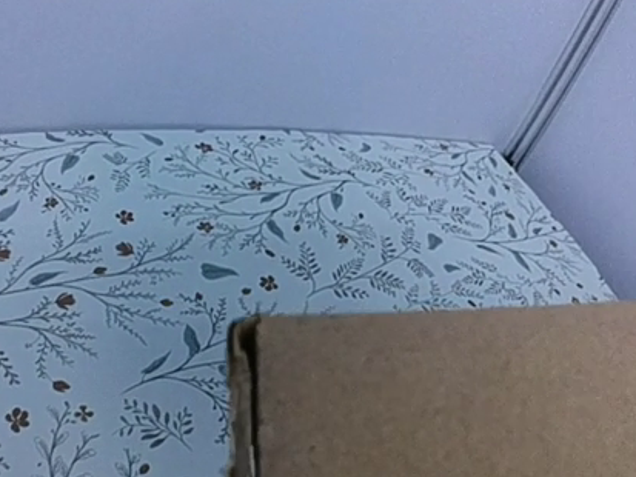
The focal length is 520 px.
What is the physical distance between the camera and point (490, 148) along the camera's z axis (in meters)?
0.824

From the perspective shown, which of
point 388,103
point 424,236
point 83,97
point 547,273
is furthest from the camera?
point 388,103

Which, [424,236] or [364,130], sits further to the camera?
[364,130]

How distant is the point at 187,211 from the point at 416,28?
363mm

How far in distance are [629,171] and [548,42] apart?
224 mm

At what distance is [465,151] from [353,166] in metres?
0.240

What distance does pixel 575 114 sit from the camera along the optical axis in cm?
76.6

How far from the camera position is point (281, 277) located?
1.517ft

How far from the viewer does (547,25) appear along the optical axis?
68.7 cm

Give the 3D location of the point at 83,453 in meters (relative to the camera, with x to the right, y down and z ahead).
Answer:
(-0.148, 0.138, 0.293)

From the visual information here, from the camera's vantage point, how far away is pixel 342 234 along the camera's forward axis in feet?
1.753

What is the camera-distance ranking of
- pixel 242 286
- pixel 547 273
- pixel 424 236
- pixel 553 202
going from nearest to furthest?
pixel 242 286 < pixel 424 236 < pixel 547 273 < pixel 553 202

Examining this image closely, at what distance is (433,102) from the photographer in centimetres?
71.7

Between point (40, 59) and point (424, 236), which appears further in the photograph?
point (424, 236)

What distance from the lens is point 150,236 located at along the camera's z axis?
0.444 metres

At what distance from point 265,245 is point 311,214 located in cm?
7.6

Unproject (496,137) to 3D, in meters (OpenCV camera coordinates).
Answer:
(0.297, -0.167, 0.830)

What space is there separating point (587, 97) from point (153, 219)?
675 mm

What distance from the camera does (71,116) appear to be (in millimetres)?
506

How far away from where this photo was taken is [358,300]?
0.476m

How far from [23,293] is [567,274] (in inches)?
24.44

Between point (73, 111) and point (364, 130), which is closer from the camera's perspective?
point (73, 111)

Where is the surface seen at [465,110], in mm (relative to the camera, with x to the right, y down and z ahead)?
(223, -192, 752)
